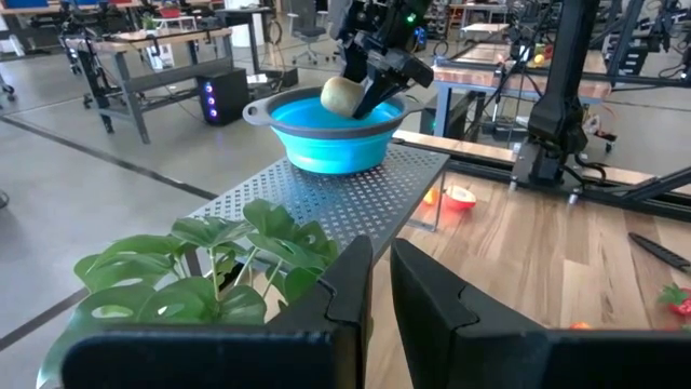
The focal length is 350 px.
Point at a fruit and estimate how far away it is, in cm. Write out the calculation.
Location: (344, 96)
Opposite edges: (322, 88), (360, 103)
Span in the image = sqrt((360 - 322)^2 + (103 - 88)^2) = 41 px
Real span: about 5.6 cm
Distance = focal length * real span / span in the image = 350 * 5.6 / 41 = 47.8 cm
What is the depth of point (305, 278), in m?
0.222
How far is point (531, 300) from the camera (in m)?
0.456
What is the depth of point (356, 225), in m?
0.373
